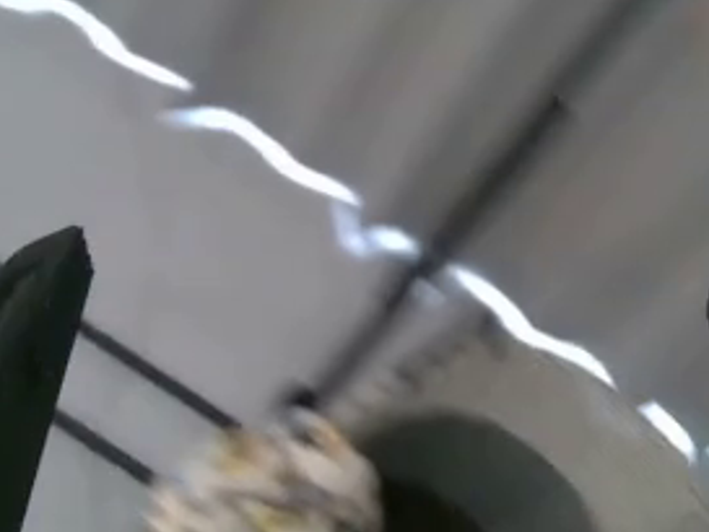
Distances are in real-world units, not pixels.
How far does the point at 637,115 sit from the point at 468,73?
0.277m

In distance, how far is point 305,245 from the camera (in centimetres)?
155.0

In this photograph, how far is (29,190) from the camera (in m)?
1.333

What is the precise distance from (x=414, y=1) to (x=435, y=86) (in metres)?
0.149

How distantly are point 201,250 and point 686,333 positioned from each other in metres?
0.883

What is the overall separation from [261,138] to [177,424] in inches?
26.26

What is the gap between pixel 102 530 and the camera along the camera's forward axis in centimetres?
104.7

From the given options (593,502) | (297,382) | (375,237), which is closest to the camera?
(593,502)

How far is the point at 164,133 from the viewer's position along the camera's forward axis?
155.8 centimetres

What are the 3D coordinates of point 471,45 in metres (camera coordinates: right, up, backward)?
(0.189, 0.360, -1.371)

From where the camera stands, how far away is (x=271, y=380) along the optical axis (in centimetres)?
131.8

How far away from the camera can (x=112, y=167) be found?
57.01 inches

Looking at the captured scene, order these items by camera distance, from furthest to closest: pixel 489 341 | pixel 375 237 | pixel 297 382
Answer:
pixel 375 237 → pixel 297 382 → pixel 489 341

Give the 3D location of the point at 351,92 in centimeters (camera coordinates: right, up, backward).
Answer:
(-0.6, 31.5, -151.9)

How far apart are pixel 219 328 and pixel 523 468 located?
0.537 meters

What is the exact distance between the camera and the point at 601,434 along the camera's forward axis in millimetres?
986

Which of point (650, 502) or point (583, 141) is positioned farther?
point (583, 141)

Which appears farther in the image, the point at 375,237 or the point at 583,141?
the point at 375,237

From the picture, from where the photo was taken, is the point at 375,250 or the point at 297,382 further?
the point at 375,250

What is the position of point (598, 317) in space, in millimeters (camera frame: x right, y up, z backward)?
(460, -97, -1592)

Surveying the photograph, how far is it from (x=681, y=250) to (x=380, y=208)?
0.540 m

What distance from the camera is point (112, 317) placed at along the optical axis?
125.7 cm

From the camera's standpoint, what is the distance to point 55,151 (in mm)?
1409
